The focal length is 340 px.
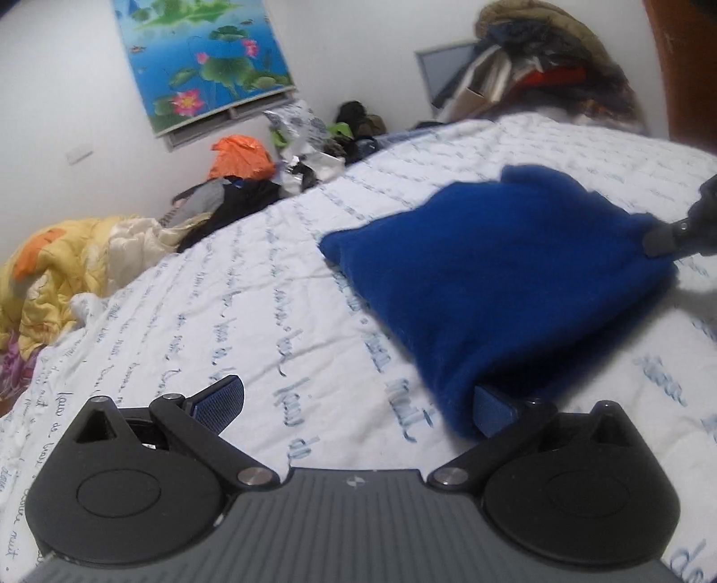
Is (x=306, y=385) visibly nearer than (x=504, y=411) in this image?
No

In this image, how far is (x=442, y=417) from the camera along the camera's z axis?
0.531ft

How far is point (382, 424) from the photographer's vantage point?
0.572ft

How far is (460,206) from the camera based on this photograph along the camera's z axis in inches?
10.23

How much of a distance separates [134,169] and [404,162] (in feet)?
6.18

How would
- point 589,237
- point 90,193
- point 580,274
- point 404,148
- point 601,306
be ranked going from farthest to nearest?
point 90,193, point 404,148, point 589,237, point 580,274, point 601,306

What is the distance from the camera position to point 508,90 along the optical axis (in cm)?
130.5

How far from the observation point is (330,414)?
0.19 m

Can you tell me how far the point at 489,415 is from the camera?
0.11 m

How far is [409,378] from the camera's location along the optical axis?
195 millimetres

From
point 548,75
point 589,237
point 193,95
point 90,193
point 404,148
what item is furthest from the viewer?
point 193,95

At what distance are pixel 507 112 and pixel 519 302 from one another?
1.70 metres

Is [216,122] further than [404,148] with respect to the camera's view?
Yes

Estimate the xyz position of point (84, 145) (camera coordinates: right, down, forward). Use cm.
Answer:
(-165.1, -95.5, 139.4)

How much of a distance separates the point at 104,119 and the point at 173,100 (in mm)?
503

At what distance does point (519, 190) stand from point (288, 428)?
262 millimetres

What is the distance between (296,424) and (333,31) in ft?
10.39

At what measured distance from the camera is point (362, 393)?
0.20 metres

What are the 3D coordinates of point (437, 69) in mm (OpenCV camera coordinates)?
(615, -1666, 1935)

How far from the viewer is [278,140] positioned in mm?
2272

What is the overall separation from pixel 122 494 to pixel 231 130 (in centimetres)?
252.3

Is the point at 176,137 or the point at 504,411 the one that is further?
the point at 176,137

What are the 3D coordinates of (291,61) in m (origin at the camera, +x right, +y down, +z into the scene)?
(-0.500, -1.983, 2.218)
